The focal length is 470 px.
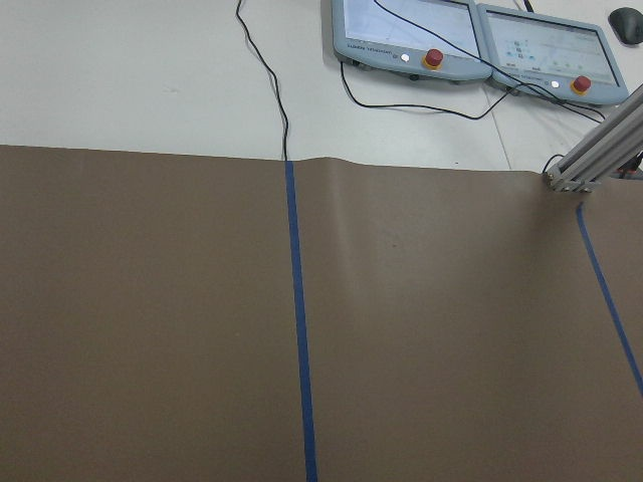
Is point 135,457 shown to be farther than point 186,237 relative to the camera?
No

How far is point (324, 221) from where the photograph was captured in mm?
546

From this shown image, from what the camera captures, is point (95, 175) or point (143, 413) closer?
point (143, 413)

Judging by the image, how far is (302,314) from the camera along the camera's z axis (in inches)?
19.30

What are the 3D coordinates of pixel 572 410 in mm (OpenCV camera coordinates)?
(273, 182, 508)

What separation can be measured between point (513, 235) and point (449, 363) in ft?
0.661

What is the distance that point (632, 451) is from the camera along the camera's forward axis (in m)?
0.502

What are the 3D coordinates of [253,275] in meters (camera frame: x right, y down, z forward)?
(-0.073, 0.034, 0.498)

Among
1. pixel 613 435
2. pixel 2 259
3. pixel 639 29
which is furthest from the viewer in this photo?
pixel 639 29

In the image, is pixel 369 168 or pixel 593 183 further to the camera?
pixel 593 183

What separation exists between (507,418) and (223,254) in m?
0.346

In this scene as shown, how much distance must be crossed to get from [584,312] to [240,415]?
0.424 meters

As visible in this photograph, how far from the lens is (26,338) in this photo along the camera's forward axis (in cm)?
42.3

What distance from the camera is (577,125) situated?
2.910ft

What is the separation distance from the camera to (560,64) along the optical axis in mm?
913

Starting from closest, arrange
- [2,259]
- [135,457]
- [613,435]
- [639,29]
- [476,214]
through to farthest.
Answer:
[135,457], [2,259], [613,435], [476,214], [639,29]

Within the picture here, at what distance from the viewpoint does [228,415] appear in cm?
43.1

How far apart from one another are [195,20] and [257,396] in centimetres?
64.9

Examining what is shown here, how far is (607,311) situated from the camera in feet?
1.895

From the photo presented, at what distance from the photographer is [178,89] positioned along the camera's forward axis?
0.718m

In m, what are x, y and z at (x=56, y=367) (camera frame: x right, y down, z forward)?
(-0.238, 0.111, 0.418)

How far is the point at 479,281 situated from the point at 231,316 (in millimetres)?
293

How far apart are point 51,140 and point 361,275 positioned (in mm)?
459
